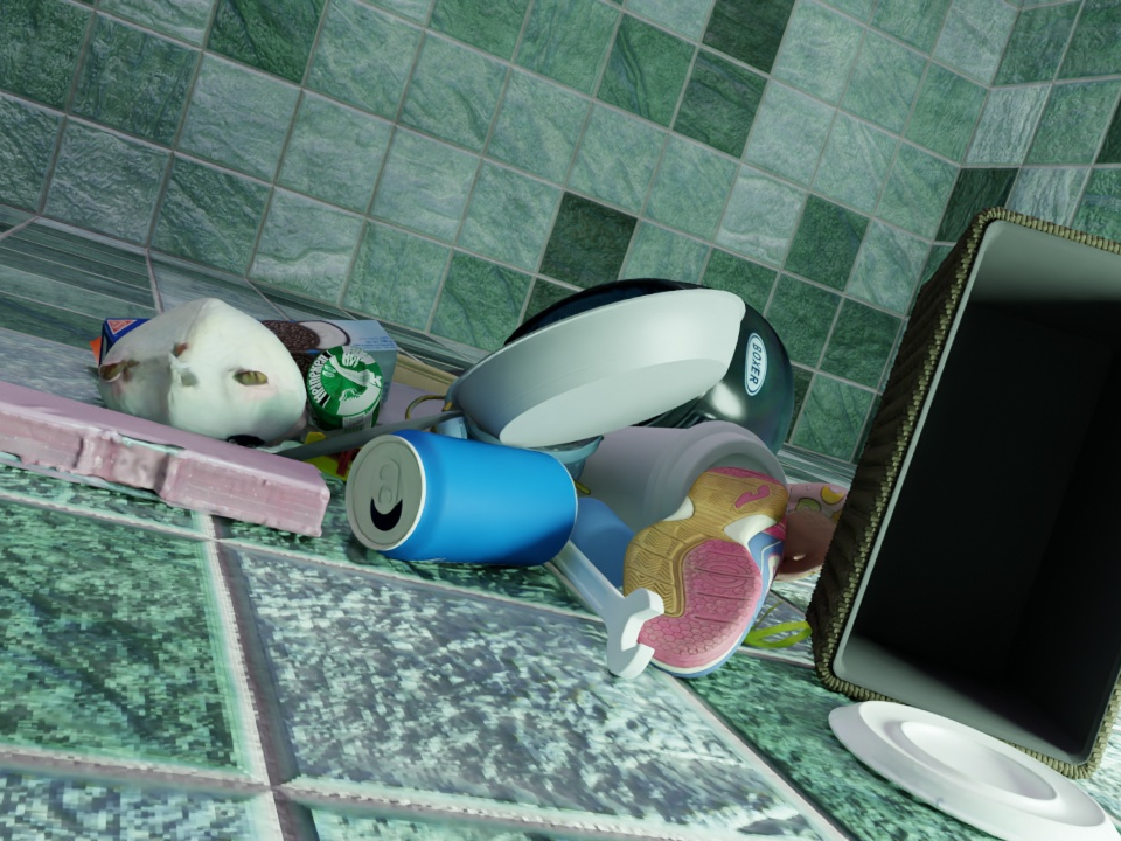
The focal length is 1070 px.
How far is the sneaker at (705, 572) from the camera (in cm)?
69.6
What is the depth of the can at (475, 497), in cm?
68.5
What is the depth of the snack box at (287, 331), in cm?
84.7
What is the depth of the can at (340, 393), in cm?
77.5
